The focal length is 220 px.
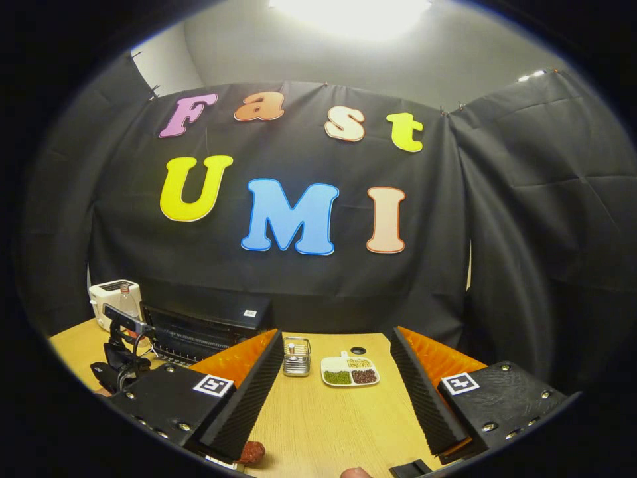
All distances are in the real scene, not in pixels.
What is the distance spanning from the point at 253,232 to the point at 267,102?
709 millimetres

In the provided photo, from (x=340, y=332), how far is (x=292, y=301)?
0.736ft

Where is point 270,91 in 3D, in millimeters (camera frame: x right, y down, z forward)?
(-263, -844, 818)

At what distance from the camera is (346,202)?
78.1 centimetres

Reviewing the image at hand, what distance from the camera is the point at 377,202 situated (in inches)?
31.12

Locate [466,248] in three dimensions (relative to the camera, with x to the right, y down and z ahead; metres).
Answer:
(0.625, 0.043, 0.747)

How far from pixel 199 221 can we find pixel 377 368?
2.679 feet

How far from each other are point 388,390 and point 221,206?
2.757ft

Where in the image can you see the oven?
(201,328)

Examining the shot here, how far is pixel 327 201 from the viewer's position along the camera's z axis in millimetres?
774

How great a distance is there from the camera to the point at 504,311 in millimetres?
521

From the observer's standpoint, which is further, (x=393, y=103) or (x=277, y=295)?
(x=393, y=103)

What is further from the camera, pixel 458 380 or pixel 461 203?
pixel 461 203

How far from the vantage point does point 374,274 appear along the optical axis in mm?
760

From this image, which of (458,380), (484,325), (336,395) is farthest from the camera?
(484,325)

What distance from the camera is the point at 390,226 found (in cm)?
78.3

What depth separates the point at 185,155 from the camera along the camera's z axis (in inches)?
28.95

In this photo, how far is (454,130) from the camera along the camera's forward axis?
2.810 feet
